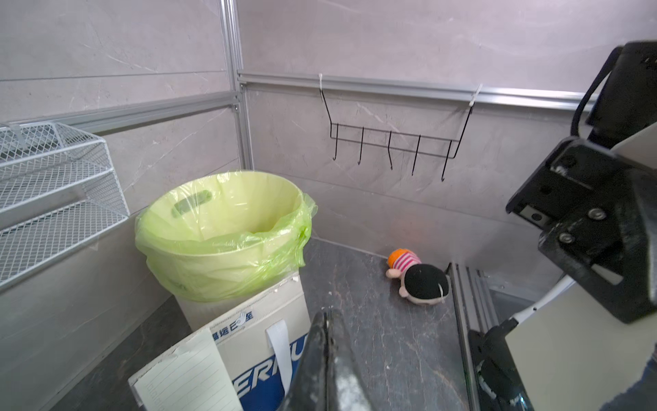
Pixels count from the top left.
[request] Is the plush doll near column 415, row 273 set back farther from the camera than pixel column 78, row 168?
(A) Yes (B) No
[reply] (A)
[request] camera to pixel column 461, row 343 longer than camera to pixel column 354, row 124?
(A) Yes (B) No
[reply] (B)
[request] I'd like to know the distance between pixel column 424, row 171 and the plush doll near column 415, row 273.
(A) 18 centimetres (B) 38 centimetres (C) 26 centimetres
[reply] (C)
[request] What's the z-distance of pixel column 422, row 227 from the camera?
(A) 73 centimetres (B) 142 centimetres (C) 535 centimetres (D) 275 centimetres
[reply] (A)
